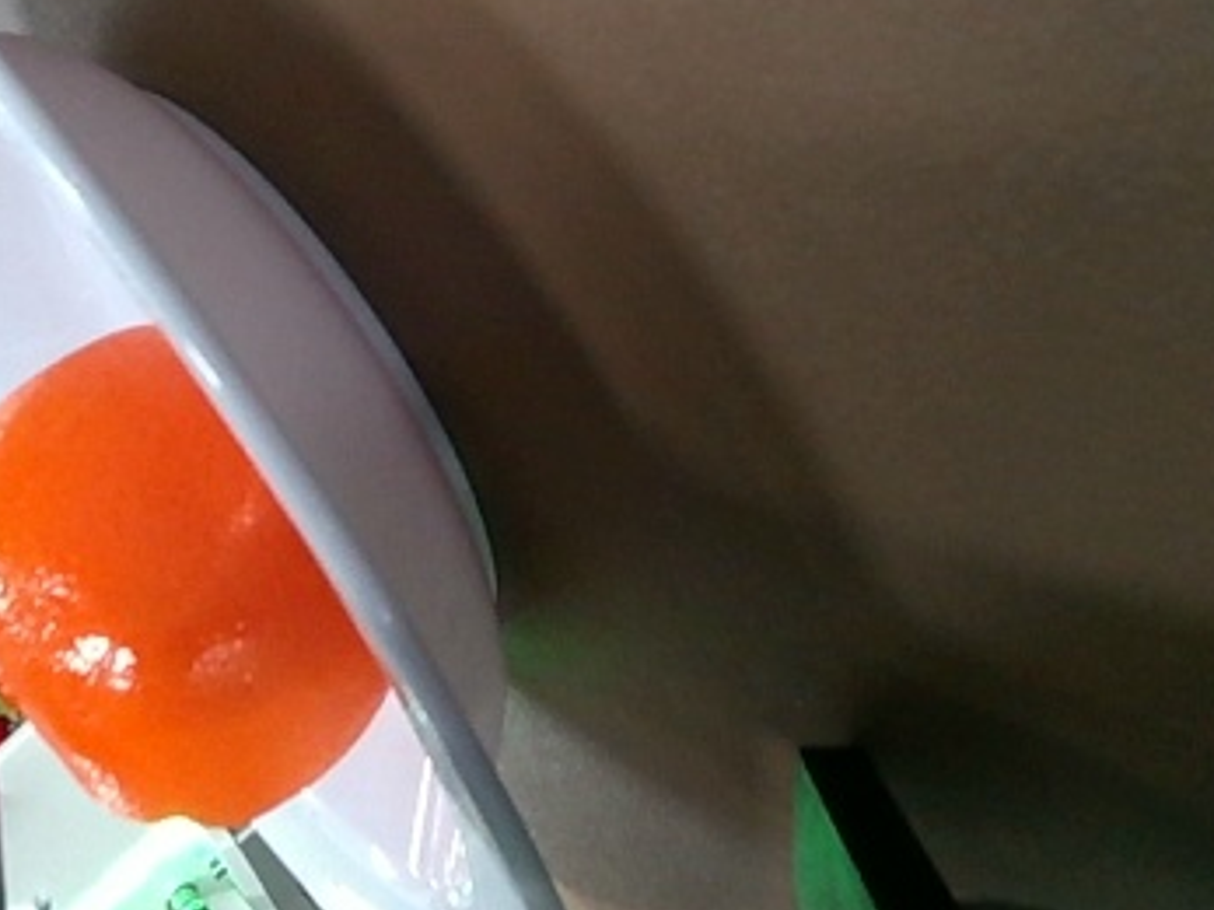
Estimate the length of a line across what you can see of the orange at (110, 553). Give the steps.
Actual size ≈ 7.0 cm
Edges: (8, 397), (275, 804)
Size in the image = sqrt((275 - 8)^2 + (804 - 397)^2) = 487 px
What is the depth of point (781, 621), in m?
0.140
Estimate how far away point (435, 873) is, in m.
0.203
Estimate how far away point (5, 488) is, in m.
0.183
